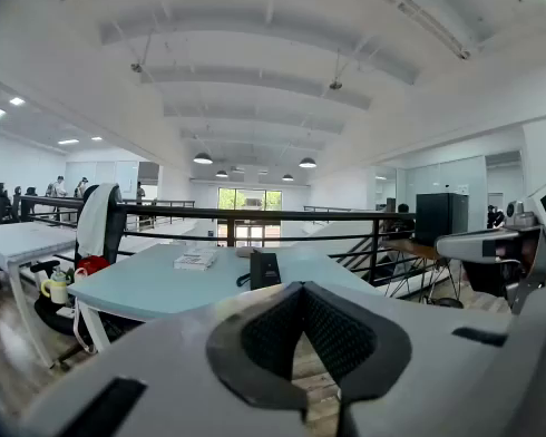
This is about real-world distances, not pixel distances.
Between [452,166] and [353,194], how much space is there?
2.998 metres

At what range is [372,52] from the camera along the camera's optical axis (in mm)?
1731

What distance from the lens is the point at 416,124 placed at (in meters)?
2.279

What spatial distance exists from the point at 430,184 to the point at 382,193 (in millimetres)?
1592

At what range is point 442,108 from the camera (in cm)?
162.9

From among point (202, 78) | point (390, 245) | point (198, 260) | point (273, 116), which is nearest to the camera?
point (198, 260)

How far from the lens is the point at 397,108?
265.5 cm

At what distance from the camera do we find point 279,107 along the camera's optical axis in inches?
163.82

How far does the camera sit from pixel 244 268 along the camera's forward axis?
88.0 centimetres

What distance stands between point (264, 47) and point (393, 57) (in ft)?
7.828

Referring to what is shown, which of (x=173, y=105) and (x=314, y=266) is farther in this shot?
(x=173, y=105)

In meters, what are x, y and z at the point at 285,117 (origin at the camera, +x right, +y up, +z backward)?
(0.322, 3.085, -4.615)

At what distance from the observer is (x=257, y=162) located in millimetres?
6927

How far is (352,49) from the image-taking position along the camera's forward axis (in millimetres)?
1794

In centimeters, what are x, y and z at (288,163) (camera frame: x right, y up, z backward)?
(59.8, 231.2, -678.9)

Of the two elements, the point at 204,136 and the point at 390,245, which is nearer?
the point at 390,245

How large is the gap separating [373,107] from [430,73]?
5.908 feet

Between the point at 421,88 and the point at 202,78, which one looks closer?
the point at 421,88

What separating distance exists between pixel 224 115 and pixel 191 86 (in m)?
1.332

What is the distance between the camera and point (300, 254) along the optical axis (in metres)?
1.129

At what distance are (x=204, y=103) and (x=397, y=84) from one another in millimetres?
4945

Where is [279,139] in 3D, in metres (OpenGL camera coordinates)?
(0.172, 2.899, -5.825)

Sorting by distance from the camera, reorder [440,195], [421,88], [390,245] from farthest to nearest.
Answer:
[421,88], [390,245], [440,195]
